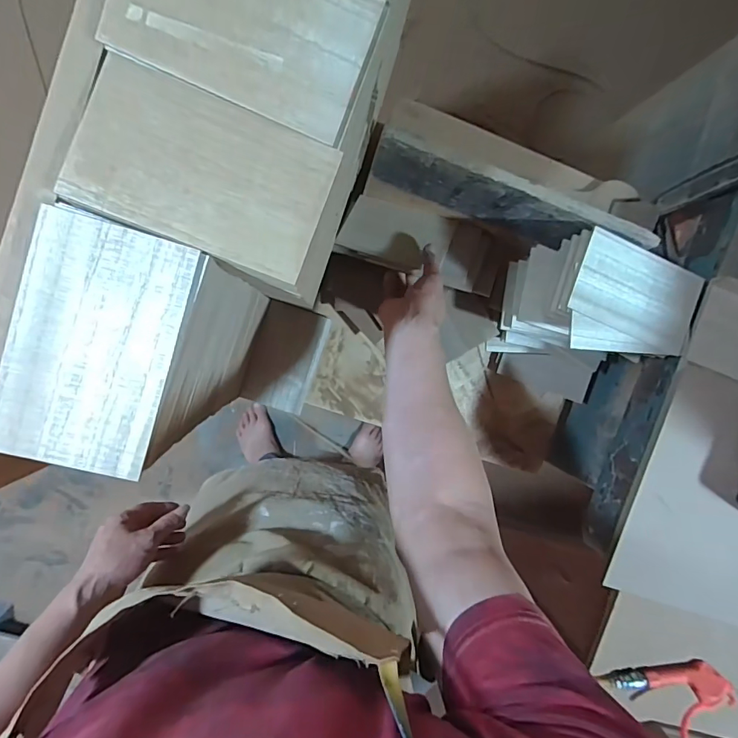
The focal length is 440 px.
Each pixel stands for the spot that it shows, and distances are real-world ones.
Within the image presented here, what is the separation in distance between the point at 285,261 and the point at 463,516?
0.846 feet

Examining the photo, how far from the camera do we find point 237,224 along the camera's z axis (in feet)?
0.952

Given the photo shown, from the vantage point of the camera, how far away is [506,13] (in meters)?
1.171

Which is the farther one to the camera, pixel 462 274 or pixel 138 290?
pixel 462 274

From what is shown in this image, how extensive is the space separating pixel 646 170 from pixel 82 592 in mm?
1101

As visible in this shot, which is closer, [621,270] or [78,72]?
[78,72]

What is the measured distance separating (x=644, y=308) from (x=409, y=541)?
386 millimetres

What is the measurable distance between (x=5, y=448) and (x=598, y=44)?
140.0 cm

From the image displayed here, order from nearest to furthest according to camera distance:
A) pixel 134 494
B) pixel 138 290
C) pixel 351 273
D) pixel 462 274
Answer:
1. pixel 138 290
2. pixel 462 274
3. pixel 351 273
4. pixel 134 494

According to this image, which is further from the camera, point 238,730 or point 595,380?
point 595,380

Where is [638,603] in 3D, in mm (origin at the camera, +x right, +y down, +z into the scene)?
(415, 361, 680)

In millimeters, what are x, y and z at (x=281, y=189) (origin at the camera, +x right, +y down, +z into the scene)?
(-59, -120, 295)

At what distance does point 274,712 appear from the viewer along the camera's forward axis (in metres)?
0.215

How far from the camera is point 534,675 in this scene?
234mm

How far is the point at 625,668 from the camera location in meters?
0.715

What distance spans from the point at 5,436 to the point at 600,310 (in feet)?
1.816

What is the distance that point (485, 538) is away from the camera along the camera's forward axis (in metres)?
0.358

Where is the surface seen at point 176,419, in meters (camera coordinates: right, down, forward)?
(-0.159, 0.042, 0.365)

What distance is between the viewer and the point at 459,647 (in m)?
0.261

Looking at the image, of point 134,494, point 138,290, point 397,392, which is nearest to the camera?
point 138,290

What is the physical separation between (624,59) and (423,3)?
0.577 meters

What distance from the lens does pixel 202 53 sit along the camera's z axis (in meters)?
0.283

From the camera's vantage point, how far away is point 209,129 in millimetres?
290
